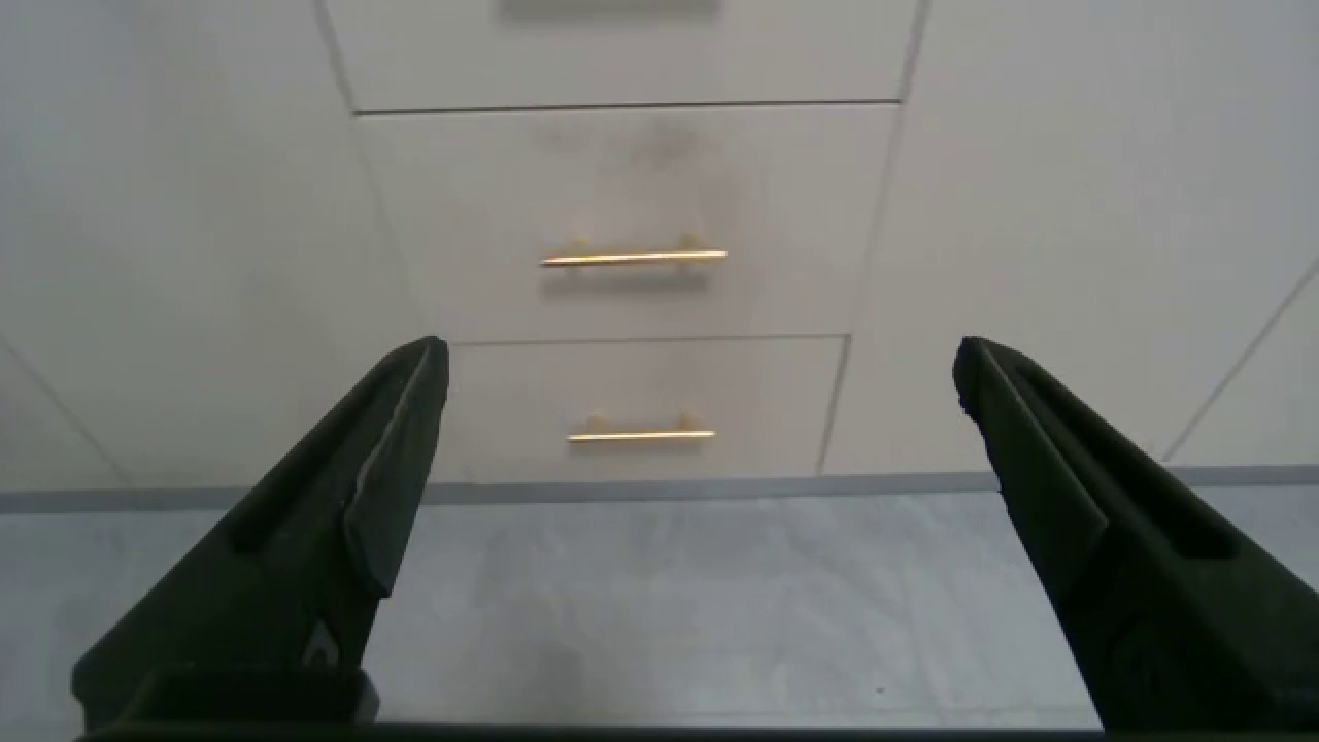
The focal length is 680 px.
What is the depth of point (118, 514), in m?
0.833
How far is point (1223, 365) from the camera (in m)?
0.723
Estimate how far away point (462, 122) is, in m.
0.501
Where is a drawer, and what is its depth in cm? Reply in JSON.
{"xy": [433, 52], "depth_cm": 46.5}
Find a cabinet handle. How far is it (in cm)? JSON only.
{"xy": [689, 254], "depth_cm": 57.9}
